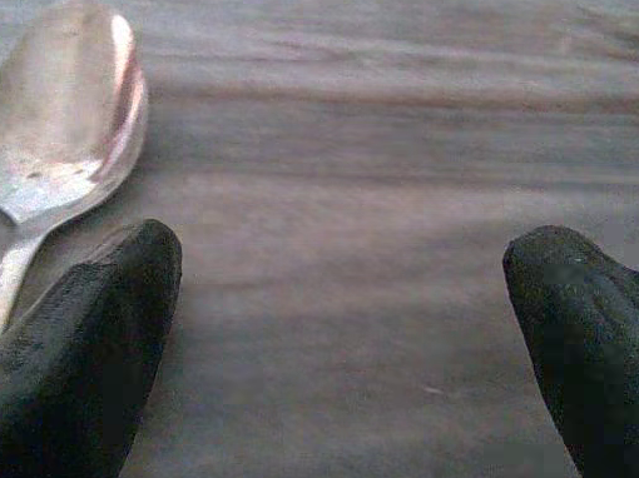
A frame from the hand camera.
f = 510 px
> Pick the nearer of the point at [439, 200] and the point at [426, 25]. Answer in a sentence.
Between the point at [439, 200] and the point at [426, 25], the one closer to the camera is the point at [439, 200].
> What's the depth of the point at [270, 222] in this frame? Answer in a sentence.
Measured from the camera, the point at [270, 222] is 11.6cm away.
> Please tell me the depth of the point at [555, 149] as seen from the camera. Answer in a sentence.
As far as I can tell, the point at [555, 149] is 14.9cm from the camera.
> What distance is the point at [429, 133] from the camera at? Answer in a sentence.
The distance from the camera to the point at [429, 133] is 14.6cm.
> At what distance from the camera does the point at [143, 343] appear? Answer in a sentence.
Measured from the camera, the point at [143, 343] is 8.1cm away.
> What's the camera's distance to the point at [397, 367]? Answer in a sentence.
Seen from the camera, the point at [397, 367] lies at a depth of 9.7cm.
